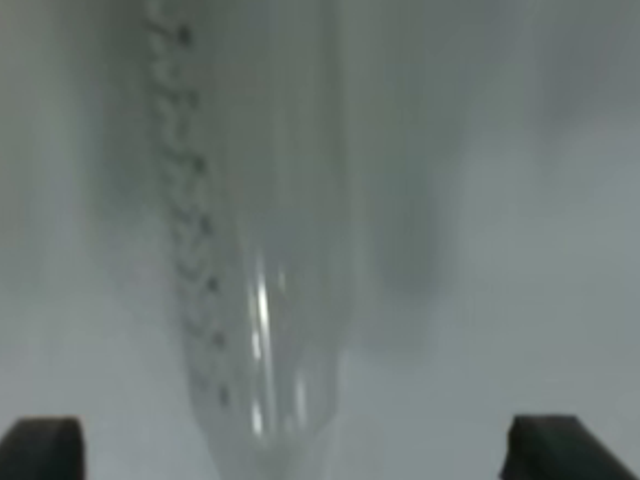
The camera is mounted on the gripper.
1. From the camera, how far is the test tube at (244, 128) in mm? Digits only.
144
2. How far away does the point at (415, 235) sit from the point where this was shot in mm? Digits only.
151
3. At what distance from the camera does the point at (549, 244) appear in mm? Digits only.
152
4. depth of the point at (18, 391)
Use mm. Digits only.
155
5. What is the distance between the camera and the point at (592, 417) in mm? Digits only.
162
